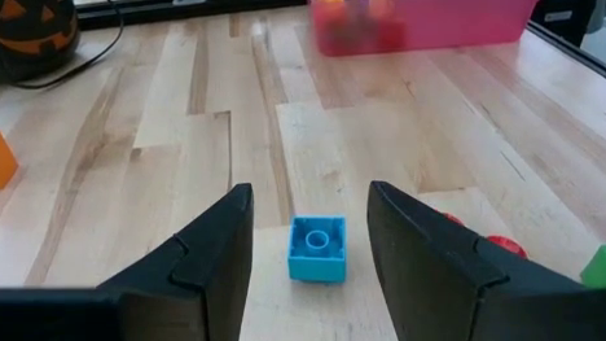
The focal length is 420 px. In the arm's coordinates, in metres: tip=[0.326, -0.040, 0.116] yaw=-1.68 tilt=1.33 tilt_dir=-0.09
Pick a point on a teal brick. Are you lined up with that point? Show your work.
Teal brick: at (317, 248)
Spot straight below the gripper: below the picture
Offset right in the picture ≈ 0.005 m
Offset up in the picture ≈ 0.077 m
Picture right, in the arm's axes = (cos(yaw), sin(yaw)) = (cos(-1.68), sin(-1.68)) = (-0.109, -0.994)
Picture up, in the arm's axes = (-sin(yaw), cos(yaw)) = (0.994, -0.109)
Move = offset right × picture right + offset up × picture up = 0.005 × (-0.109, -0.994) + 0.077 × (0.994, -0.109) = (0.076, -0.013) m
New position = tip + move = (0.326, -0.040) + (0.076, -0.013) = (0.402, -0.053) m
Distance to move = √(0.076² + (-0.013)²) = 0.077 m
Lined up (within 0.02 m)? 0.077 ≥ 0.02, so no
